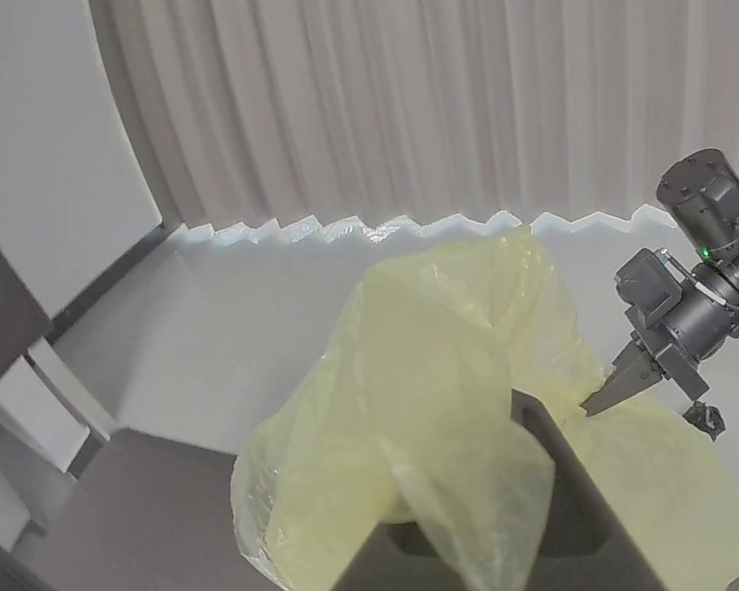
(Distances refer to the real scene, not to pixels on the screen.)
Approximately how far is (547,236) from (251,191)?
1.265 metres

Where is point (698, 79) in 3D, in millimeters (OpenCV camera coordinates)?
(1019, -646, 858)

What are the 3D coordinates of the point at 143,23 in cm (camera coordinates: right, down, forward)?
(-104.2, -104.9, 142.5)

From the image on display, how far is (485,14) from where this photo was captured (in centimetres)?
102.3

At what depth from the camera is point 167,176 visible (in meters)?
1.908

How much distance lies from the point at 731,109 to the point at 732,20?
1.009ft

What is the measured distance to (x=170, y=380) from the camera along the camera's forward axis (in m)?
1.313

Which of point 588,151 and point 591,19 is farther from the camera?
point 588,151

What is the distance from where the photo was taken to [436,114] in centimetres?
132.1

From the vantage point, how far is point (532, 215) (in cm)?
141.6

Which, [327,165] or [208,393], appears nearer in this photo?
[208,393]

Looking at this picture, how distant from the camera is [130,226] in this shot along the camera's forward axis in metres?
1.920

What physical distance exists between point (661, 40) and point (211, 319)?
1805 mm

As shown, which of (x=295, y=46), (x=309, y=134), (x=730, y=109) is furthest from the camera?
(x=309, y=134)

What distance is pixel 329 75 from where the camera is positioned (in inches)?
52.21

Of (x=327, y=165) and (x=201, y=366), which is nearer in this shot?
(x=201, y=366)

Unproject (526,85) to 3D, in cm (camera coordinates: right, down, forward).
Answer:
(48.5, -66.6, 110.8)

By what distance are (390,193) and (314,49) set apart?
0.626 m

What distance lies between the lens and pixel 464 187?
1459 millimetres

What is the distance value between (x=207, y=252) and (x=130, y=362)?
67.4 centimetres

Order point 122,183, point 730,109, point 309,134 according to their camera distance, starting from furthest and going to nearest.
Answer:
point 122,183, point 309,134, point 730,109

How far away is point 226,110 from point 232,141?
134 millimetres

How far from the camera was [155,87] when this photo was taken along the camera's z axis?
1606mm
